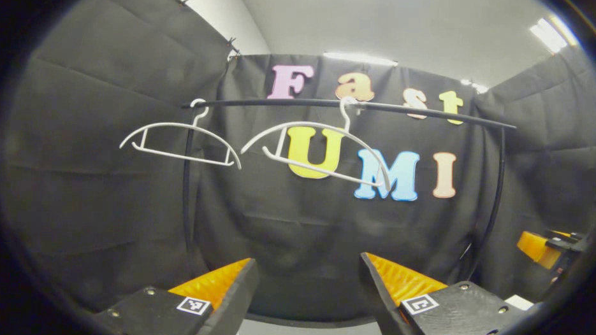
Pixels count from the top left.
Q: Please report the distance between the lens and point [270, 116].
A: ~1267 millimeters
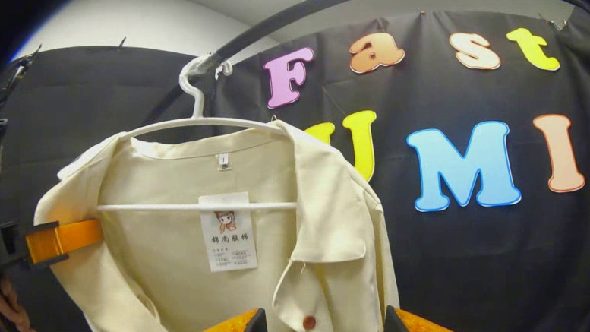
Q: Please report the distance between the lens and point [179, 149].
A: ~247 millimeters
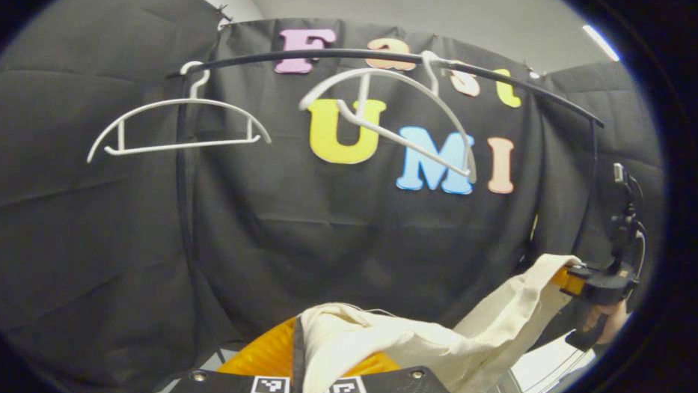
Q: Please report the distance between the lens and point [363, 66].
A: ~1072 millimeters
